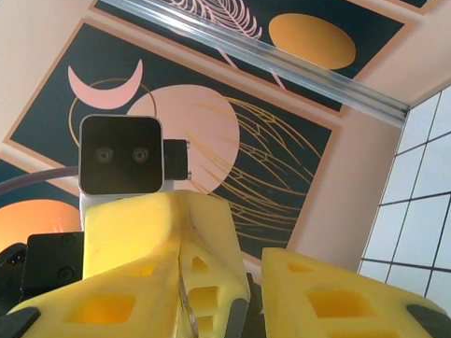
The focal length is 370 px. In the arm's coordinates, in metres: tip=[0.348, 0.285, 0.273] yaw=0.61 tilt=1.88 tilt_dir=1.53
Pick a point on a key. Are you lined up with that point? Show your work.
Key: pixel (185, 307)
Where the gripper would land if lowered vertically: (220, 267)
Error right in the image: about -0.015 m
Error up in the image: about 0.010 m, ignoring height (the point only appears below the landing spot because of the viewpoint)
Image right, in the arm's axes = (cos(yaw), sin(yaw)) = (cos(0.61), sin(0.61)) = (0.820, 0.573)
Image up, in the arm's axes = (-sin(yaw), cos(yaw)) = (-0.573, 0.820)
Move = error right * image right + error up * image up = -0.015 * (0.820, 0.573) + 0.010 * (-0.573, 0.820) = (-0.018, 0.000) m
Target = tip + move = (0.348, 0.285) + (-0.018, 0.000) = (0.330, 0.285) m
Distance to move = sqrt((-0.018)^2 + 0.000^2) = 0.018 m
Lined up (within 0.02 m)? 0.018 < 0.02, so yes
